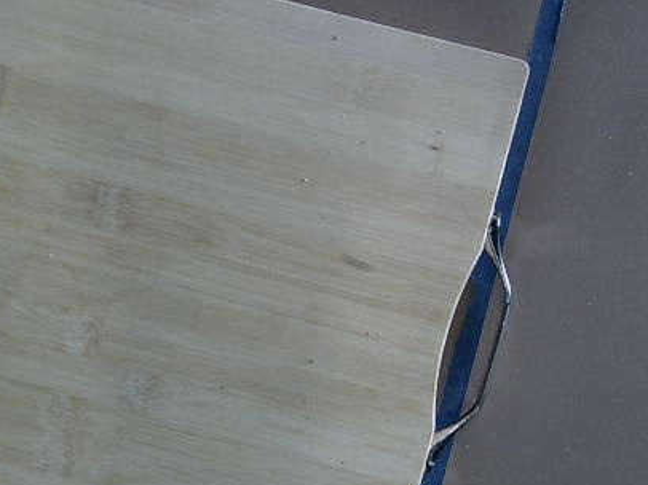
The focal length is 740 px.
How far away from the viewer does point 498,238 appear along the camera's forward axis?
0.320 m

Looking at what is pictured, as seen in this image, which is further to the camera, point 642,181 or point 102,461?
point 102,461

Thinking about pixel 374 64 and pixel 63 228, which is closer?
pixel 374 64

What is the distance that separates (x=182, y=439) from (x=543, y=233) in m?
0.186

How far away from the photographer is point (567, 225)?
1.040 ft

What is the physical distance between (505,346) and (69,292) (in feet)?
0.641

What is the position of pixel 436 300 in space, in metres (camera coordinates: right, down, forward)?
(0.049, 0.025, 0.320)

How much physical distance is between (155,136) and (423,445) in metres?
0.180

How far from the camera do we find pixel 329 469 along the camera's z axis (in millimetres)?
334

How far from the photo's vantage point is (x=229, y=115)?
323mm

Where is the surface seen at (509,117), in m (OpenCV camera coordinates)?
(0.079, -0.053, 0.308)

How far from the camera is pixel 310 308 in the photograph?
1.074 feet

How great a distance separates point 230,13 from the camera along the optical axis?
1.047 feet

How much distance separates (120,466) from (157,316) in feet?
0.235

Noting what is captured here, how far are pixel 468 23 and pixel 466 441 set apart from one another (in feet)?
0.612

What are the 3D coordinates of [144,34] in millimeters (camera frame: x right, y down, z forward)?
(-77, -90, 325)

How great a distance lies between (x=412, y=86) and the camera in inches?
12.27

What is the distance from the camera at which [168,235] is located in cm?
33.2

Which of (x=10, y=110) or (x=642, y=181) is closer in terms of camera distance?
(x=642, y=181)

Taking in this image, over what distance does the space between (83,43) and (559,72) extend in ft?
0.676

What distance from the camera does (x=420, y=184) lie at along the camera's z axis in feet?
1.034
